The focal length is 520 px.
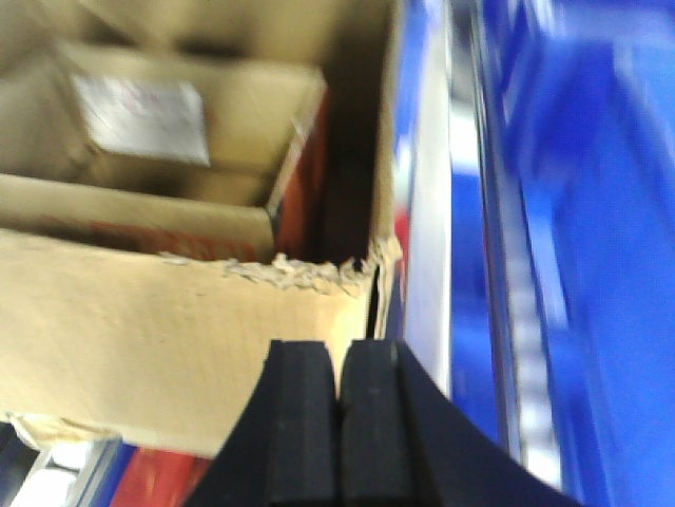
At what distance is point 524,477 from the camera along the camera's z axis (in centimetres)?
6.9

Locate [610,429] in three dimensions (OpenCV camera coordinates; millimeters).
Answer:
(176, 124, 343)

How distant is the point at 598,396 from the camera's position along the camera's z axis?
14.32 inches

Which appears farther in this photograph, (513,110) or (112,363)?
(513,110)

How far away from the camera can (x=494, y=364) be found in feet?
1.317

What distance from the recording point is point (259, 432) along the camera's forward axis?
0.264ft

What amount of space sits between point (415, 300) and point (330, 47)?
0.224 meters

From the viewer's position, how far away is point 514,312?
1.417ft

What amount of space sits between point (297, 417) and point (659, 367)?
11.62 inches

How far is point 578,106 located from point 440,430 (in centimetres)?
47.9

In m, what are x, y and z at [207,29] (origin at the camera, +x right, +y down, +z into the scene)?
(-0.113, -0.179, 0.449)

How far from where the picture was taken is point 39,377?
0.884 feet

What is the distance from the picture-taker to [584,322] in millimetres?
409

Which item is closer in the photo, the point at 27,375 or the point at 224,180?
the point at 27,375

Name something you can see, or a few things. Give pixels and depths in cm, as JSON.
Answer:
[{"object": "blue bin wall", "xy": [592, 211], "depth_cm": 42.4}, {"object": "similar pale label", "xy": [143, 118], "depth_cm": 43.8}]

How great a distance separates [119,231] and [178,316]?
10.2 cm

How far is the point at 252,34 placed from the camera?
45.1 centimetres

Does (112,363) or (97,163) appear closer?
(112,363)
